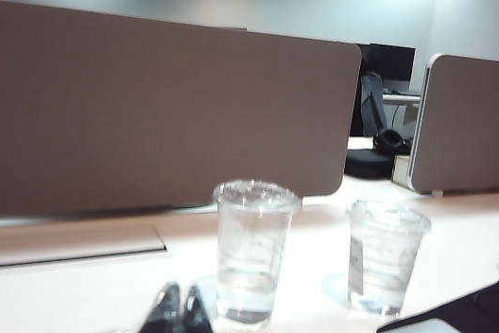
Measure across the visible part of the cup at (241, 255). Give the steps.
Real span ≈ 15.6 cm
Edge pixels: (225, 317), (261, 181)
Span in pixels = √((261 − 225)² + (317 − 181)²) = 141 px
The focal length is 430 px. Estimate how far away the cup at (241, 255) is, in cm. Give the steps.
Depth = focal length × real span ÷ span in pixels = 430 × 15.6 ÷ 141 = 47.6 cm
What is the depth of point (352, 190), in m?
1.046
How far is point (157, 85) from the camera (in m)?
0.707
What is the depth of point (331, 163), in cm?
88.8
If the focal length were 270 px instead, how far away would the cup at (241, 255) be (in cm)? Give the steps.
Depth = focal length × real span ÷ span in pixels = 270 × 15.6 ÷ 141 = 29.9 cm
